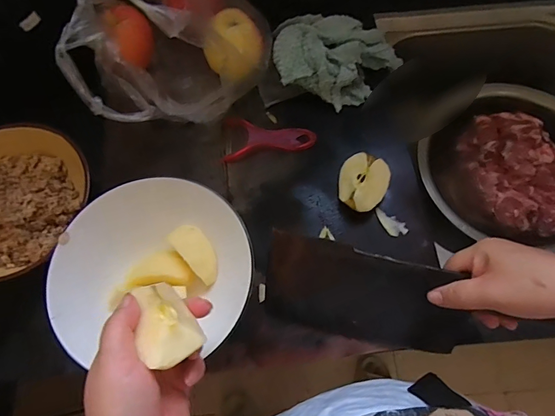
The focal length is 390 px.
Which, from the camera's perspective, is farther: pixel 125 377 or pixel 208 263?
pixel 208 263

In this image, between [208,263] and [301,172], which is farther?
[301,172]

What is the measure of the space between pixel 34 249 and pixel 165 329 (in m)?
0.279

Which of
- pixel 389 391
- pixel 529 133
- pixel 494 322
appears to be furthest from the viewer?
pixel 529 133

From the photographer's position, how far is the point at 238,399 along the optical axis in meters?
1.125

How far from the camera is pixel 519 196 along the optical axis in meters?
0.608

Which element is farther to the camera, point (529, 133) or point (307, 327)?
point (529, 133)

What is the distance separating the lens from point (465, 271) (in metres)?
0.340

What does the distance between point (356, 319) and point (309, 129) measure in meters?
0.249

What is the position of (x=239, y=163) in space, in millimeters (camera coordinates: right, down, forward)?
(-48, -56, 496)

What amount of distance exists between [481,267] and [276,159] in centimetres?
26.8

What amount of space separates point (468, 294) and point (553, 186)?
41.7 centimetres

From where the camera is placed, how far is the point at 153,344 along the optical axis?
25.6 cm

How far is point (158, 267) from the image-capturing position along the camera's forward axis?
41.8 centimetres

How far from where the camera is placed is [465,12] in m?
0.618

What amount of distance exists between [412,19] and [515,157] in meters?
0.274

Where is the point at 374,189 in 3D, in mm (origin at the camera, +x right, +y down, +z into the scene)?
(112, -22, 449)

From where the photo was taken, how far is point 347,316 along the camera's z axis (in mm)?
402

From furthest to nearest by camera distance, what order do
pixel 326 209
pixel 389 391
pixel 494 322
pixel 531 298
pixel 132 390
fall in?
pixel 326 209, pixel 389 391, pixel 494 322, pixel 531 298, pixel 132 390

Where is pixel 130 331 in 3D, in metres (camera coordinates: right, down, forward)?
(-0.097, 0.081, 0.257)

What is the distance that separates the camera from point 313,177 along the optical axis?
0.491m

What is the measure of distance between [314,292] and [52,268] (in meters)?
0.255

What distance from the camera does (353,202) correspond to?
44.4 centimetres
